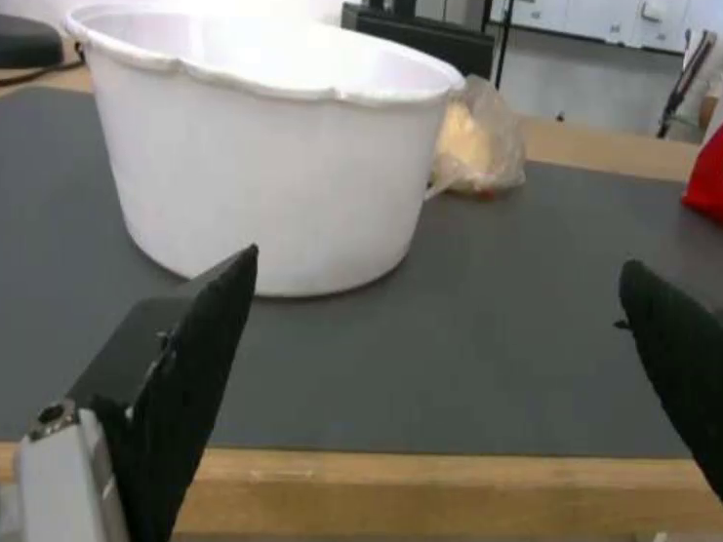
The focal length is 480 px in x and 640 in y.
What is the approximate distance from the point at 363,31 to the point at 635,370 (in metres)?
0.482

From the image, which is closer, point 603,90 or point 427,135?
point 427,135

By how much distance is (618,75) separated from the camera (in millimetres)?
3027

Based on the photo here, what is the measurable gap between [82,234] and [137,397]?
24.6 centimetres

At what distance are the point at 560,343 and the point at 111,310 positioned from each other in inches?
9.41

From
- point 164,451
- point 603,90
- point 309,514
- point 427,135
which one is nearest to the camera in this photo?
point 164,451

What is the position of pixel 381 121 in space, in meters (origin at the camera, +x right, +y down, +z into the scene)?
(0.011, -0.055, 0.229)

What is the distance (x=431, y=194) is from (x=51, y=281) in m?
0.257

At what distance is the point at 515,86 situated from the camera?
9.960 feet

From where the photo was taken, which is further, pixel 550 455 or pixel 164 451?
pixel 550 455

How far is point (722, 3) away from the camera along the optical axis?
106.86 inches

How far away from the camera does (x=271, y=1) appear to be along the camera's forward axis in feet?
2.454

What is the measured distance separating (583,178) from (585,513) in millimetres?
407

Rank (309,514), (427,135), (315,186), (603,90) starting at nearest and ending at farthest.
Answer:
(309,514) < (315,186) < (427,135) < (603,90)

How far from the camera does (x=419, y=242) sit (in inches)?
13.44

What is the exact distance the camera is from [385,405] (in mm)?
215

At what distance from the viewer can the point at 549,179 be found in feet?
1.667

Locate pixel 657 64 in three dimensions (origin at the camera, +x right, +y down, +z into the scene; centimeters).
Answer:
(199.4, -104.6, 300.0)

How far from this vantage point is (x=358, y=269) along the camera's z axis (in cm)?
27.1

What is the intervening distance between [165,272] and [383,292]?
0.123 metres

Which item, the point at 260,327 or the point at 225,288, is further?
the point at 260,327

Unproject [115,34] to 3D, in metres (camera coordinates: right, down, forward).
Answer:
(-0.157, -0.114, 0.314)

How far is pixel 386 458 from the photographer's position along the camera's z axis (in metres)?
0.194
